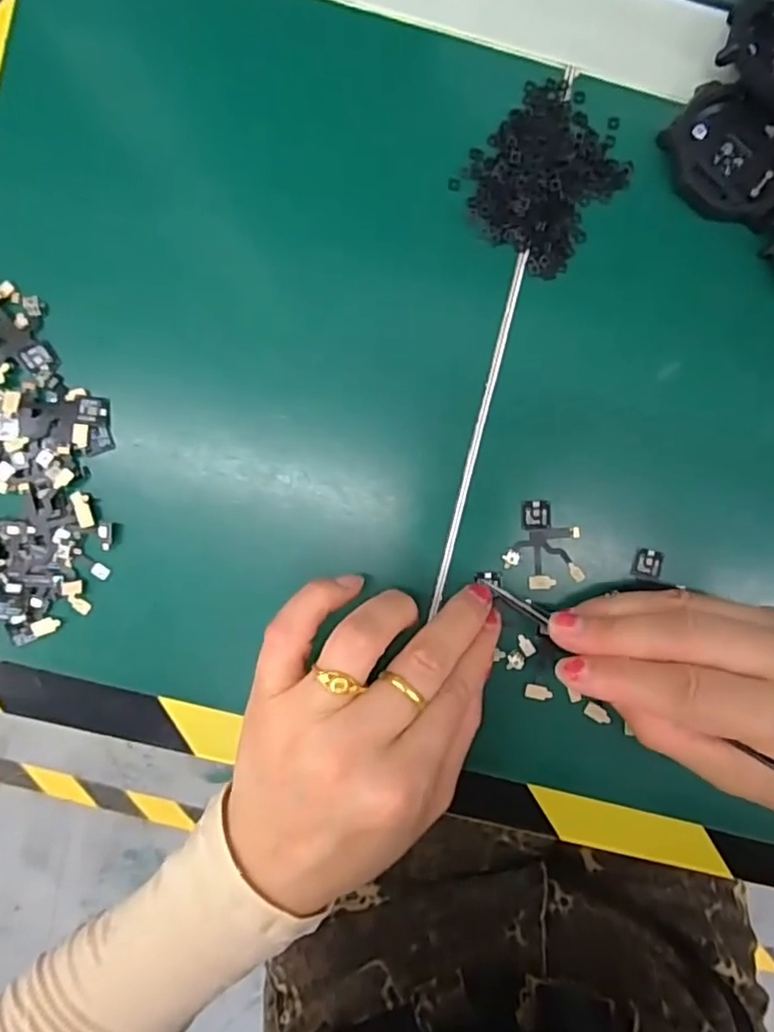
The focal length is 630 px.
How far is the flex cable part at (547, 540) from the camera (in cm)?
25.2
